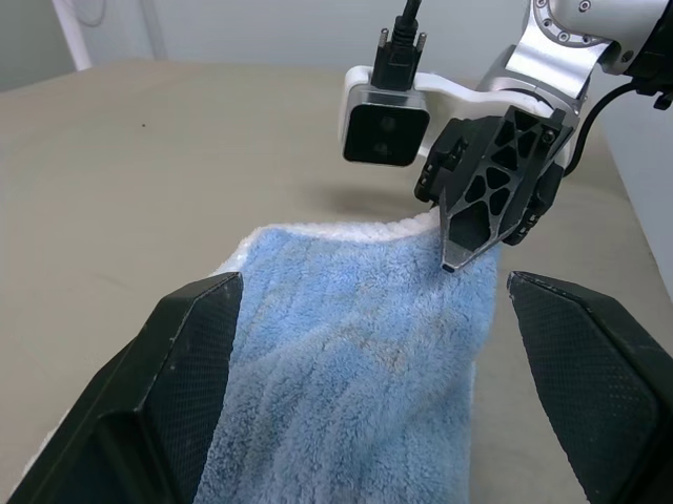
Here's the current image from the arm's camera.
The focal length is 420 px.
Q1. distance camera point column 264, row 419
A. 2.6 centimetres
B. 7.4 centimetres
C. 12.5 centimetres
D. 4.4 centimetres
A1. C. 12.5 centimetres

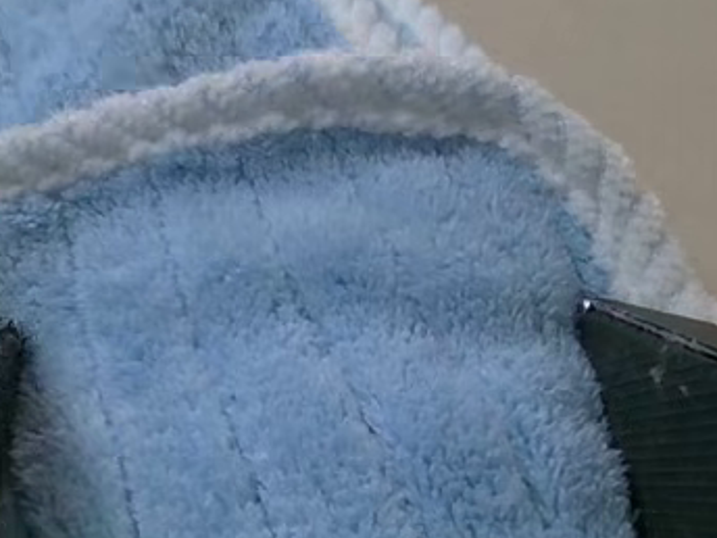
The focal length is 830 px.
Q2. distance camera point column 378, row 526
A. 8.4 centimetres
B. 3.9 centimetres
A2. A. 8.4 centimetres

